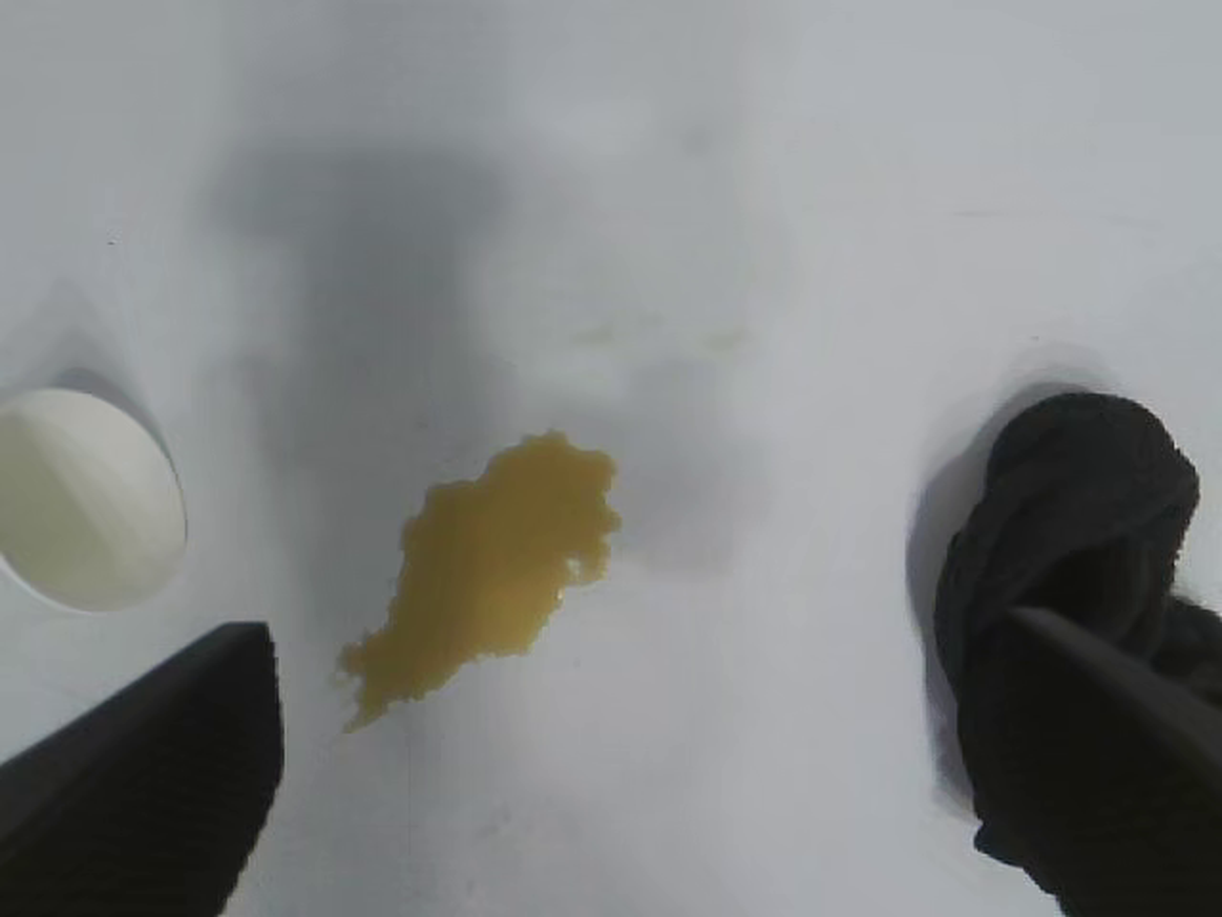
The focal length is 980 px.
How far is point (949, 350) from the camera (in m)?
0.270
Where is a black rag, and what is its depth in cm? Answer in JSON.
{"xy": [1068, 528], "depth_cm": 23.2}
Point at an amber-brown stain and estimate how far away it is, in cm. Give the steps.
Pixel: (487, 568)
Edges: (427, 495), (511, 654)
Span in pixels = √((511 − 427)² + (654 − 495)²) = 180 px
True span ≈ 5.7 cm
Distance = focal length × true span / span in pixels = 980 × 5.7 / 180 = 31.0 cm
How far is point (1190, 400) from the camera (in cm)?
25.3
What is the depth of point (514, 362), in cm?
31.2
